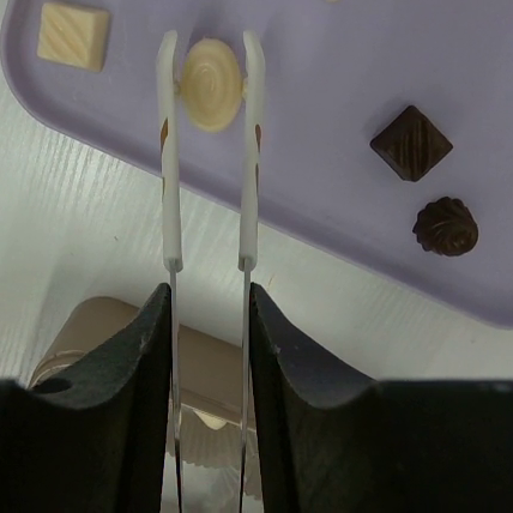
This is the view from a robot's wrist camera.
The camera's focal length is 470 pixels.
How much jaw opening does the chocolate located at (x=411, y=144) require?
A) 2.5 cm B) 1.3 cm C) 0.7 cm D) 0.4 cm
A
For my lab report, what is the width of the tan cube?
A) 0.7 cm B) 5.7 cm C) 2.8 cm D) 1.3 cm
C
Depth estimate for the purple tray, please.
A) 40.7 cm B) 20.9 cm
B
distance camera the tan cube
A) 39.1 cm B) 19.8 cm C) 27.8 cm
B
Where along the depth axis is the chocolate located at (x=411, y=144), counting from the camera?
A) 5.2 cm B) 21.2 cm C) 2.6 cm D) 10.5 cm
B
